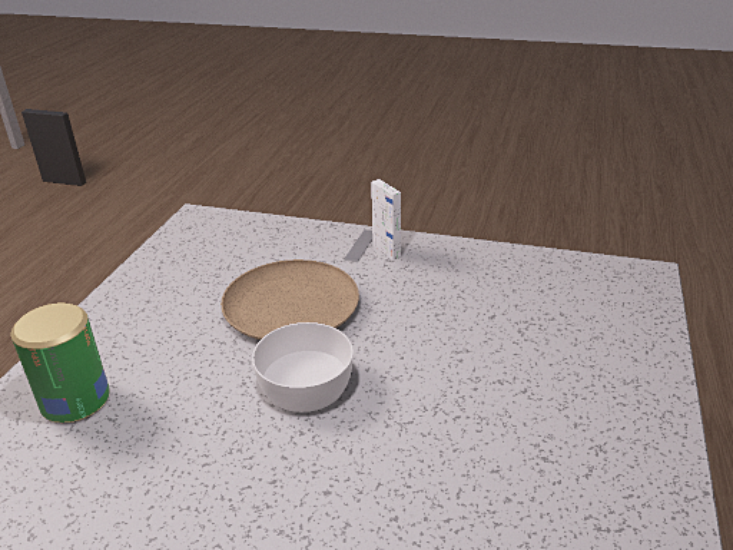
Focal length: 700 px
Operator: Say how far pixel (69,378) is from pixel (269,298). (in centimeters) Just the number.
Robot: 28.3
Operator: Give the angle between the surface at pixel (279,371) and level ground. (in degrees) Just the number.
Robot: 0
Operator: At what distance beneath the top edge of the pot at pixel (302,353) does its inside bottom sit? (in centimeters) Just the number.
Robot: 3.6
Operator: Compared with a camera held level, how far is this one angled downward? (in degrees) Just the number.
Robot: 34
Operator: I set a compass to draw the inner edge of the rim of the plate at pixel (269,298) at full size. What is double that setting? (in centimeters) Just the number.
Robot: 17.3
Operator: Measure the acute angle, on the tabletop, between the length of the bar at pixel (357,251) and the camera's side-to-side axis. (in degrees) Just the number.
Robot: 71
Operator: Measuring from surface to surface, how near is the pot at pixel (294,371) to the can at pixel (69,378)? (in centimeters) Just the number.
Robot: 16.2
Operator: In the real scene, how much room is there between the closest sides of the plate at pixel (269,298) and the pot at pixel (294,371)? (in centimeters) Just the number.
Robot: 1.0
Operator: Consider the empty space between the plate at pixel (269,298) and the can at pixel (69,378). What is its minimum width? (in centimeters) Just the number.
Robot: 15.5
